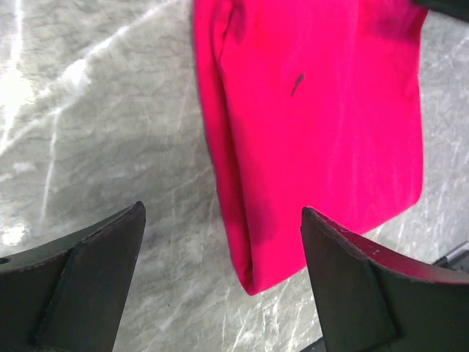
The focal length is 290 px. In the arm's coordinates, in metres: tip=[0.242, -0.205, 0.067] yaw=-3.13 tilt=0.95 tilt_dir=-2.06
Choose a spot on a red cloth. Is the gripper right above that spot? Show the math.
Red cloth: pixel (310, 97)
Going straight down, the gripper lands at: (179, 197)
Offset right in the image: about 0.092 m
Offset up in the image: about 0.073 m
Image right, in the arm's axes = (cos(yaw), sin(yaw)) = (cos(-3.13), sin(-3.13)) = (-1.000, -0.012)
Image up, in the arm's axes = (-sin(yaw), cos(yaw)) = (0.012, -1.000)
Move = offset right * image right + offset up * image up = 0.092 * (-1.000, -0.012) + 0.073 * (0.012, -1.000) = (-0.091, -0.074) m
Goal = tip + move = (0.242, -0.205) + (-0.091, -0.074) = (0.151, -0.279) m
Distance to move = sqrt((-0.091)^2 + (-0.074)^2) = 0.117 m
Lined up (within 0.02 m)? 0.117 >= 0.02, so no
